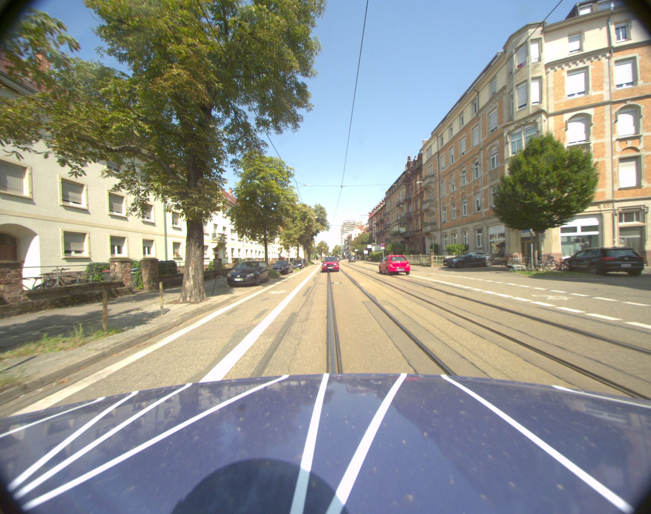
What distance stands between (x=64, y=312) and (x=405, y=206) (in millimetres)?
50865

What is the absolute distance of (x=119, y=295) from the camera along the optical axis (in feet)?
31.7

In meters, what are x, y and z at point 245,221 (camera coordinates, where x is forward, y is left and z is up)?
(17.15, 6.12, 2.86)

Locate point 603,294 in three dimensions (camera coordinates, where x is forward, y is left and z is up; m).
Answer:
(8.36, -10.12, -1.26)

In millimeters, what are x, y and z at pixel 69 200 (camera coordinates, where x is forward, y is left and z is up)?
(13448, 15122, 3487)

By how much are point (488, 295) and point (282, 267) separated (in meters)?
18.0

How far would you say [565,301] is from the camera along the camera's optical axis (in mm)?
7218

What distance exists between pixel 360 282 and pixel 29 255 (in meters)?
17.4

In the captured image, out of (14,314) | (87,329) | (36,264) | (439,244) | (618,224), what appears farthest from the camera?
(439,244)

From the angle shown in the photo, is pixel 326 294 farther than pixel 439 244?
No

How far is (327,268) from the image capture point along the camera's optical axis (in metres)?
22.4

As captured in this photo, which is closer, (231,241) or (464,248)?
(464,248)

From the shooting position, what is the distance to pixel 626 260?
1260cm

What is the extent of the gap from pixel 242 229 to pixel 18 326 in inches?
551

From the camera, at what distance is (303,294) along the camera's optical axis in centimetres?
1030

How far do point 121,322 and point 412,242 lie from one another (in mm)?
47140

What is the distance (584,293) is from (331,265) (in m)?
17.8

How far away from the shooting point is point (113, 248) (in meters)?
16.2

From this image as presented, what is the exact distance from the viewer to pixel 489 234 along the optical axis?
24.2m

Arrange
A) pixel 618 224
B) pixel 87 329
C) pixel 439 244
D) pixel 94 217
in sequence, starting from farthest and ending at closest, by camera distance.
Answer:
pixel 439 244
pixel 618 224
pixel 94 217
pixel 87 329

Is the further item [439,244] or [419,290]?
[439,244]

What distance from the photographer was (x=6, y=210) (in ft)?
34.9

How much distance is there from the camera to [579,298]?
25.1ft
